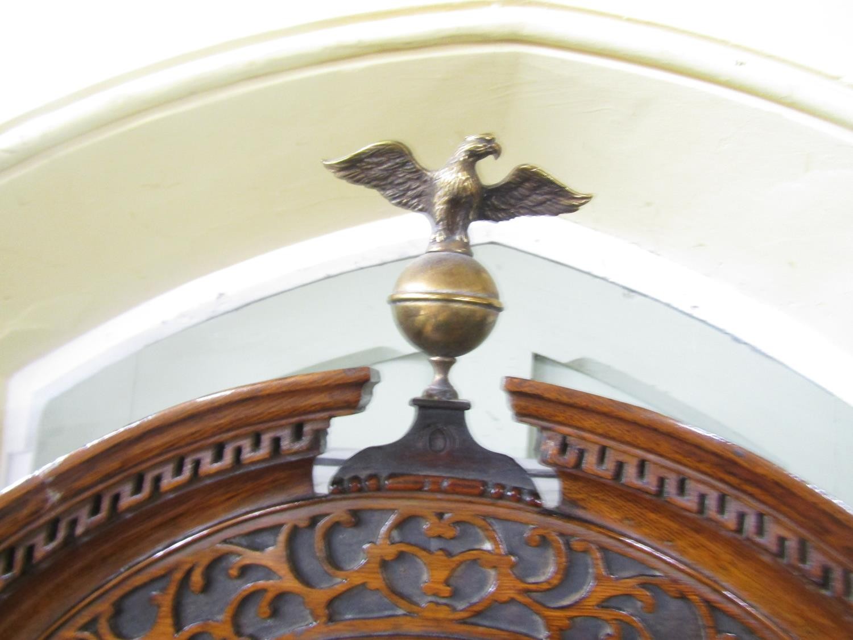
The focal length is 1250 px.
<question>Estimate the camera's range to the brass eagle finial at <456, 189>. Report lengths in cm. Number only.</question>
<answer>56.0</answer>
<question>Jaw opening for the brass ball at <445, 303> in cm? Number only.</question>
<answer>4.6</answer>
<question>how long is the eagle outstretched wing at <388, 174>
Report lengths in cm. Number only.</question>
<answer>5.1</answer>
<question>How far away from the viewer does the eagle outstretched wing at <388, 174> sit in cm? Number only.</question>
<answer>58.6</answer>
